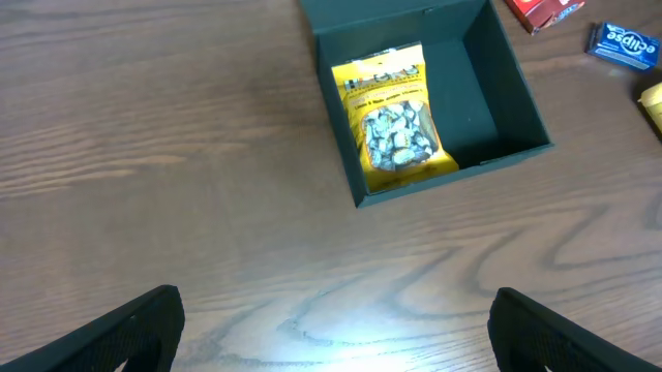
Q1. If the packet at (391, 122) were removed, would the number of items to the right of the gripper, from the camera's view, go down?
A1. yes

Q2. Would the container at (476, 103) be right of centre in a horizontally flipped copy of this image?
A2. no

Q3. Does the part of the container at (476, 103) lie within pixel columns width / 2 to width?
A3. yes

